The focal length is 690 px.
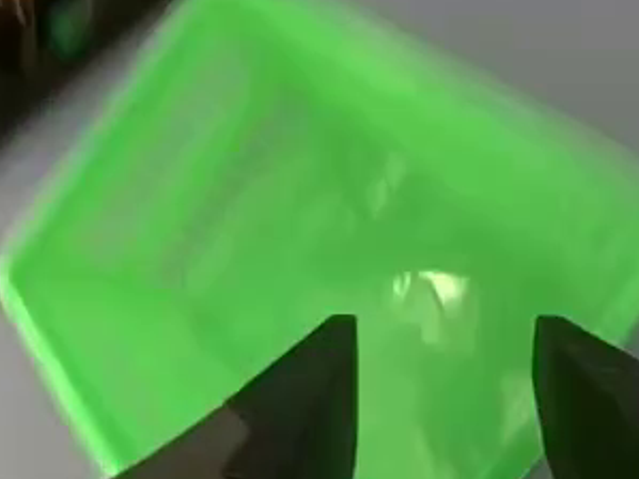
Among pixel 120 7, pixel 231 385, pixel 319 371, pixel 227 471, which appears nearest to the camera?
pixel 227 471

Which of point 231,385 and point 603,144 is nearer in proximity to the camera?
point 603,144

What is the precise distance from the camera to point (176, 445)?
2.70 inches

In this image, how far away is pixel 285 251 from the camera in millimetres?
226

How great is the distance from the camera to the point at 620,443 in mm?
72

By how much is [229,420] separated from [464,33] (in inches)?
6.79

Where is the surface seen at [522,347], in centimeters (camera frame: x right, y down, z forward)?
(5.2, 2.7, 17.3)

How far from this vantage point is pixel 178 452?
0.219 ft

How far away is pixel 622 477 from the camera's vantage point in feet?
0.237

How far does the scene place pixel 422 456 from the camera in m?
0.178

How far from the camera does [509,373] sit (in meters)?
0.172

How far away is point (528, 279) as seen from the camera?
17.7 cm

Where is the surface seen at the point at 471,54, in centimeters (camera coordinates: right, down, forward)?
(4.7, -5.7, 21.0)

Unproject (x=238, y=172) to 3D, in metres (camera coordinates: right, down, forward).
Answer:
(-0.027, -0.023, 0.243)

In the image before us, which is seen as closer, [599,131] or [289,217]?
[599,131]

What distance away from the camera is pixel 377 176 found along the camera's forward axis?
0.704 feet

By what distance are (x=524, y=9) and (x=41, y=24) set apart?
219mm

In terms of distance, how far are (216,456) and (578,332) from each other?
56 mm

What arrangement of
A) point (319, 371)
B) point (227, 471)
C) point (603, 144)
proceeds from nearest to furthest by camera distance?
point (227, 471) < point (319, 371) < point (603, 144)

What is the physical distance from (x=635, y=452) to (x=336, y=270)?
0.147 meters

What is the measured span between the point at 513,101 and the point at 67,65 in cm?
21.8

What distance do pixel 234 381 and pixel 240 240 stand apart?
0.048 metres
